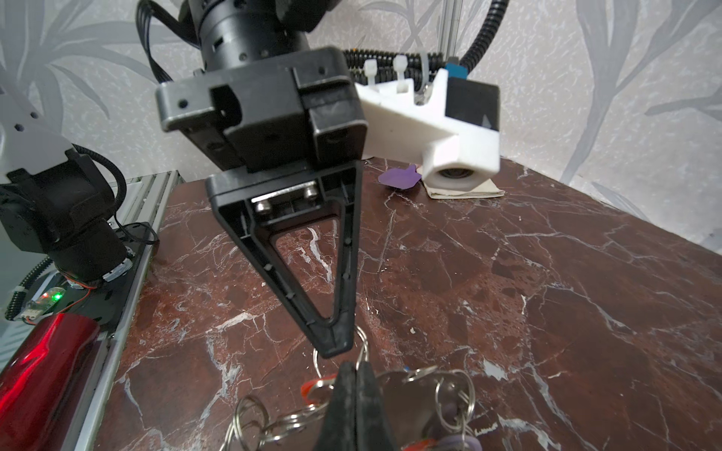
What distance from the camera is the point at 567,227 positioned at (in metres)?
0.39

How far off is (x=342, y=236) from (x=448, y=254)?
279mm

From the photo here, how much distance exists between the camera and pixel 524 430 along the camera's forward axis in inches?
7.93

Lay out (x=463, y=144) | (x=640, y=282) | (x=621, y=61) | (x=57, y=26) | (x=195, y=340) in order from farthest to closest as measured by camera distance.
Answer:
(x=57, y=26) > (x=621, y=61) > (x=640, y=282) > (x=195, y=340) > (x=463, y=144)

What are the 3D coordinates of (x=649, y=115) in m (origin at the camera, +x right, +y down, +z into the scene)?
(0.456, -0.160, 0.389)

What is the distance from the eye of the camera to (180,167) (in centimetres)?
60.7

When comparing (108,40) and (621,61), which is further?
(108,40)

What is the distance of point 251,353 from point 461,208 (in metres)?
0.37

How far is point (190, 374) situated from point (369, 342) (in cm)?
17.7

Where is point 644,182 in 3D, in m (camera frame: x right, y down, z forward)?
(0.473, -0.069, 0.410)

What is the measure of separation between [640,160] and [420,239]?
383 millimetres

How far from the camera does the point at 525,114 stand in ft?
1.83

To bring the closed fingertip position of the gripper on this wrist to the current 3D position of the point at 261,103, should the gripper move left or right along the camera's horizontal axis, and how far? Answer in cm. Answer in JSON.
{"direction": "left", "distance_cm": 2.8}

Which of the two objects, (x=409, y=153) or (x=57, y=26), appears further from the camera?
(x=57, y=26)

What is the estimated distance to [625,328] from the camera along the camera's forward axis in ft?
0.86

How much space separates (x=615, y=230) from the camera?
37.5 centimetres

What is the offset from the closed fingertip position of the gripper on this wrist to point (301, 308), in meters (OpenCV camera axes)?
(-0.022, -0.016, 0.020)

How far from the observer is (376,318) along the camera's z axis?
28.2 cm

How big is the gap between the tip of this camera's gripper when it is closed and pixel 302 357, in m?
0.18

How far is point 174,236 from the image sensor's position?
413 mm

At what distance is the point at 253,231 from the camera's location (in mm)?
107

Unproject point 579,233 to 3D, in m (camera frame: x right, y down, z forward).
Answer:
(0.335, 0.008, 0.373)

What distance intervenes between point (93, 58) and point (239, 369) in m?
0.60

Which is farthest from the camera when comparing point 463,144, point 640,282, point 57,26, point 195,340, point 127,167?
point 127,167

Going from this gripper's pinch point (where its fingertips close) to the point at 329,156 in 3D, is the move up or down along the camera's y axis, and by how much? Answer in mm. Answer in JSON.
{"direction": "up", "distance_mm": 77}

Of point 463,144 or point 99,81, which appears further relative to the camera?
point 99,81

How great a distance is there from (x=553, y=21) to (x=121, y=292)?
806 mm
